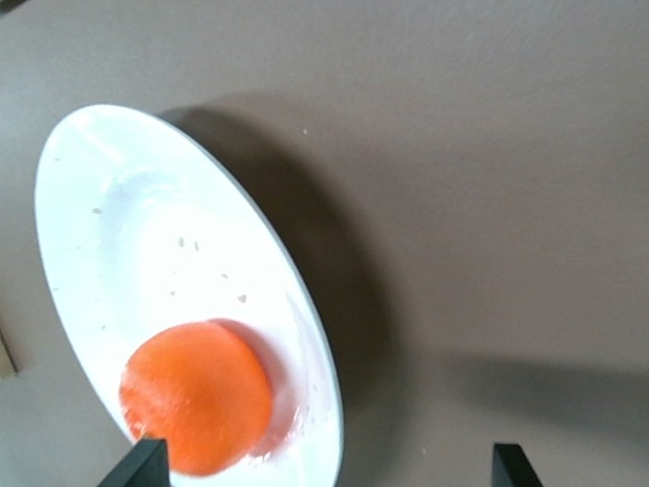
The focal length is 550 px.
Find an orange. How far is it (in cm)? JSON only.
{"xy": [195, 391], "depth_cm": 24.8}
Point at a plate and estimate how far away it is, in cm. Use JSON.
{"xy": [155, 242], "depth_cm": 29.6}
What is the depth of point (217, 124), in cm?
24.1
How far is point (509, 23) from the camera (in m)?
0.154
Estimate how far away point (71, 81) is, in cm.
29.9
